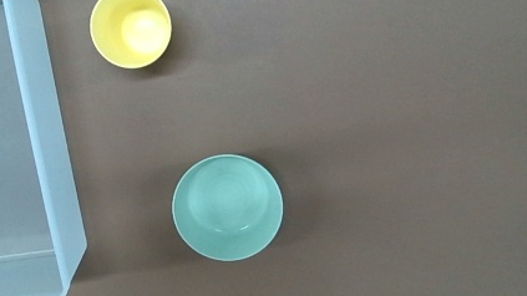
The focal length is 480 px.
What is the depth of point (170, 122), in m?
0.550
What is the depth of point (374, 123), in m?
0.548
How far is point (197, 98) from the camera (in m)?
0.546
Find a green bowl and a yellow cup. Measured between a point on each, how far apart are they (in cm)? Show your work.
Green bowl: at (228, 199), depth ≈ 56.6 cm
Yellow cup: at (128, 24), depth ≈ 52.7 cm
Offset in the image plane ≈ 22.5 cm
Depth offset = 56.6 - 52.7 = 3.9 cm
Straight-line distance = sqrt(offset in the image plane^2 + depth offset^2) = sqrt(22.5^2 + 3.9^2) = 22.8 cm
